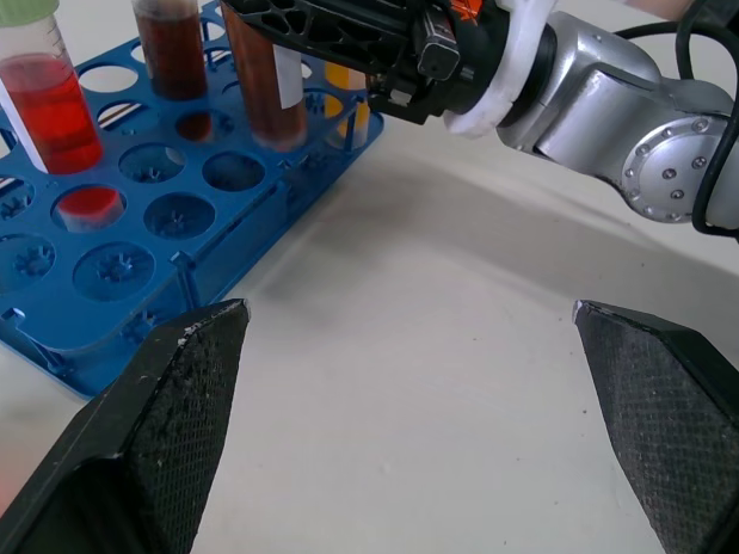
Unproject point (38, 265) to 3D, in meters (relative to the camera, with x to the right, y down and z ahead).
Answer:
(-0.131, -0.004, 0.184)

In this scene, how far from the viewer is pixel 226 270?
0.729ft

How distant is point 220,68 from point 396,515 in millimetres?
249

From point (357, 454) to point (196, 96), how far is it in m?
0.196

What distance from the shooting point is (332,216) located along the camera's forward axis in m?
0.273

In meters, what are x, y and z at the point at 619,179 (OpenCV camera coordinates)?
(0.119, -0.046, 0.223)

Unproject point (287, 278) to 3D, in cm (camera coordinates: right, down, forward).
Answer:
(-4.2, 0.1, 24.2)

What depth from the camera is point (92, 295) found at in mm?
177

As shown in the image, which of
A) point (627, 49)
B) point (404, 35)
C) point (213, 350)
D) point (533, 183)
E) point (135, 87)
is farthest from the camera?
point (533, 183)

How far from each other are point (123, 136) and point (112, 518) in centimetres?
21.1

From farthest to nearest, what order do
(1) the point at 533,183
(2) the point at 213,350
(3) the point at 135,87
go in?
(1) the point at 533,183 > (3) the point at 135,87 > (2) the point at 213,350

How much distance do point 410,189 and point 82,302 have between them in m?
0.192

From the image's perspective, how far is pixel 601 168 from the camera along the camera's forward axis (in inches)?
8.68

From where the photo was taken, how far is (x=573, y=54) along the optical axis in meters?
0.188

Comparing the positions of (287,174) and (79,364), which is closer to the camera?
(79,364)

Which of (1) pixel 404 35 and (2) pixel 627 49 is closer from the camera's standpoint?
(1) pixel 404 35

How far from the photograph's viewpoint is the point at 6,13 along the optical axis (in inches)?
6.04

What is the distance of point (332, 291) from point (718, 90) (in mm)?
197

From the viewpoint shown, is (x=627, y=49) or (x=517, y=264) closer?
(x=627, y=49)

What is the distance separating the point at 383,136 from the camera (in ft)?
1.064

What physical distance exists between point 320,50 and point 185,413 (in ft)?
0.485

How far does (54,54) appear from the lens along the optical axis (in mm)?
173

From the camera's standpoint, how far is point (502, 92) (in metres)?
0.187
